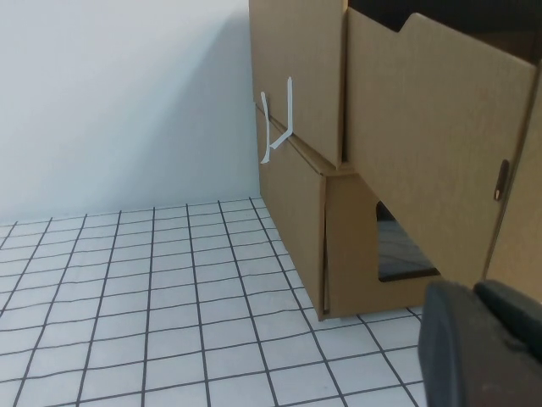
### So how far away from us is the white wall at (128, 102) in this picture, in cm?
66.5 centimeters

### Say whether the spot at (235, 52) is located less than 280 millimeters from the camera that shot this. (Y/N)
N

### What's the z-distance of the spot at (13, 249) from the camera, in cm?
62.5 centimeters

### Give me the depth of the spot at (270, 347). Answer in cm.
42.3 centimeters

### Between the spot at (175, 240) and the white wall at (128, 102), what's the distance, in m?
0.194 meters

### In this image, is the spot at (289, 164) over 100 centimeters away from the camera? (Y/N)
N

